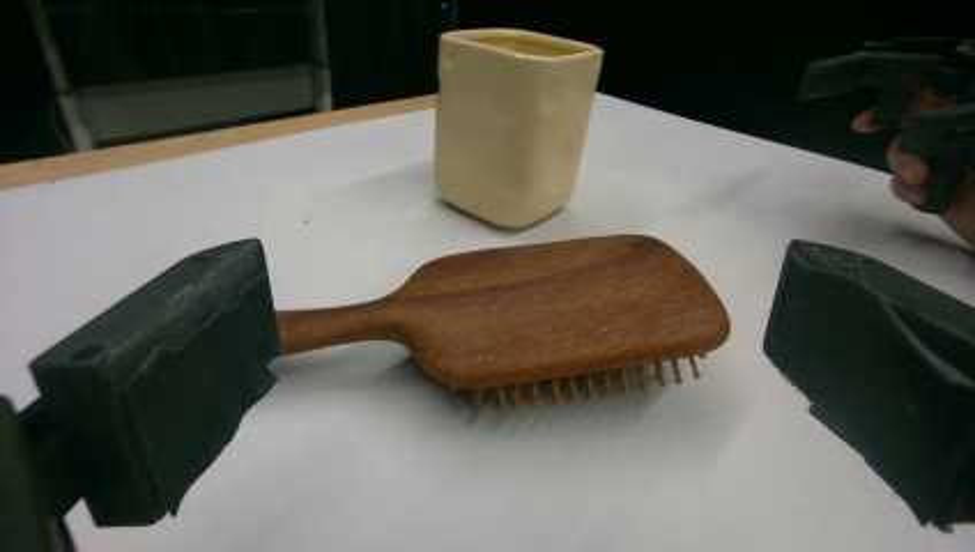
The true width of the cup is 9.9 centimetres.
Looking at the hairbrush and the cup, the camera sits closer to the hairbrush.
